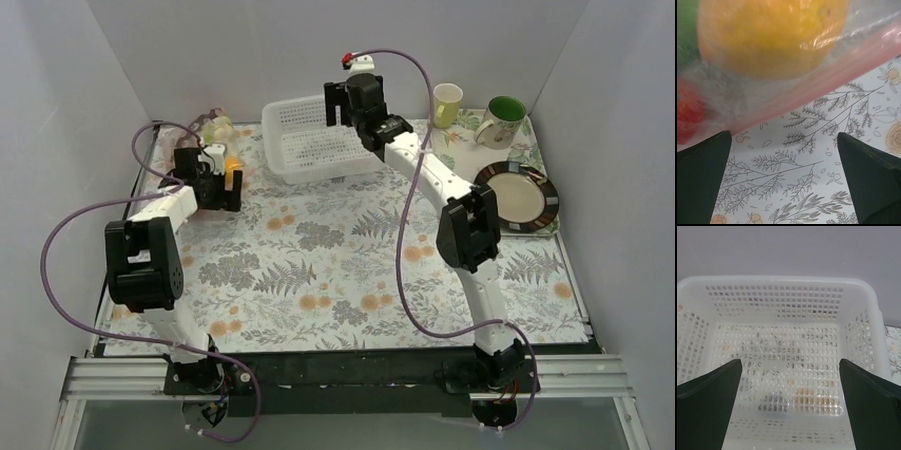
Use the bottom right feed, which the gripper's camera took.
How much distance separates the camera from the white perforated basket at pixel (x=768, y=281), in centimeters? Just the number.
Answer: 31.7
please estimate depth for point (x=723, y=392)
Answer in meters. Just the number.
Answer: 0.112
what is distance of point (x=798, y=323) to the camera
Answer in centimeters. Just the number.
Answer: 39.8
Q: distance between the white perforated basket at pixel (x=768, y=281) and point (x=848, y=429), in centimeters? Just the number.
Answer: 29.4
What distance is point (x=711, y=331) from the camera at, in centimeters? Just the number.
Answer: 39.7
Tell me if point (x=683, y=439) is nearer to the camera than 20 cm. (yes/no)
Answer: Yes
